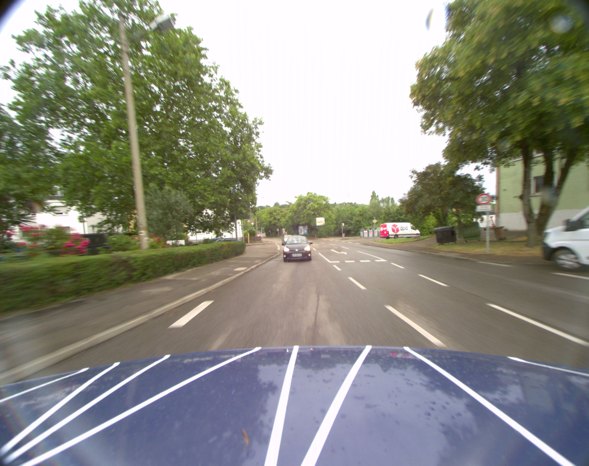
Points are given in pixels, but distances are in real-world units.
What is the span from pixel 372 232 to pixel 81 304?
44.0 meters

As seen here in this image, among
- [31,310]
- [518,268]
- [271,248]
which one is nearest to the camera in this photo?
[31,310]

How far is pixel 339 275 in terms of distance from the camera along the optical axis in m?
8.21

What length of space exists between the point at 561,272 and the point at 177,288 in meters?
12.5

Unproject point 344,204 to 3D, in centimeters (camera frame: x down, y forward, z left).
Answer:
(-886, 6716, -1558)

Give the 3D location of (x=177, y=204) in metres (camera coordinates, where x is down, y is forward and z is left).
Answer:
(-1.47, 11.18, 6.02)

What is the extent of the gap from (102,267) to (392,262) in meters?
11.4

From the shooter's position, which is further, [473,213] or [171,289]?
[473,213]

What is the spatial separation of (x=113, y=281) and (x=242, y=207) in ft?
31.2

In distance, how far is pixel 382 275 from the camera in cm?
786

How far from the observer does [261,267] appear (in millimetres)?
11658

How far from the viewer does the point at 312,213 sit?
52.9m

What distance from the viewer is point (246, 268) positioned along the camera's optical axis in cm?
1062

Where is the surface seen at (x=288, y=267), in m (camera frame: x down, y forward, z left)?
(1.80, 11.21, 0.30)

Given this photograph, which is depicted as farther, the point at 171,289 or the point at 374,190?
the point at 374,190

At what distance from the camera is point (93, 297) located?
5.85 meters

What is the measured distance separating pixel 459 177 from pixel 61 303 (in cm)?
2040

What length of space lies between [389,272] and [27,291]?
1006 cm

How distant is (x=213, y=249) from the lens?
461 inches

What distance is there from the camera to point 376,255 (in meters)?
14.5

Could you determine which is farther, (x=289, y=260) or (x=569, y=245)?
(x=289, y=260)

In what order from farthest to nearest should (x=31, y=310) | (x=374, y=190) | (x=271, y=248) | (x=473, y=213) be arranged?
(x=374, y=190) > (x=271, y=248) > (x=473, y=213) > (x=31, y=310)

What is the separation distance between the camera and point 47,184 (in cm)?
1293
